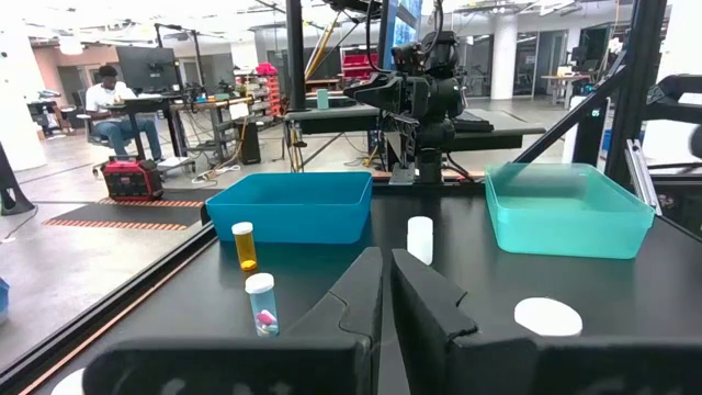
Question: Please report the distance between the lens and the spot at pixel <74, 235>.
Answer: 8.0 feet from the camera.

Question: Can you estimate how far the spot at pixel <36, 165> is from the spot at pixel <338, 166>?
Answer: approx 12.4 feet

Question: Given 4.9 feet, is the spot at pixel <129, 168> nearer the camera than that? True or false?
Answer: false

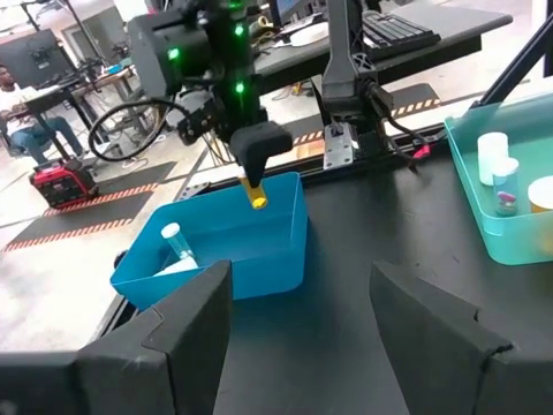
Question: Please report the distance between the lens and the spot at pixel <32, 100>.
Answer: 11.6 feet from the camera.

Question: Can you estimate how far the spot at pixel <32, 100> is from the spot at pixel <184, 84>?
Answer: approx 13.1 feet

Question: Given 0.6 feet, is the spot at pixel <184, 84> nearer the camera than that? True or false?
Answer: false

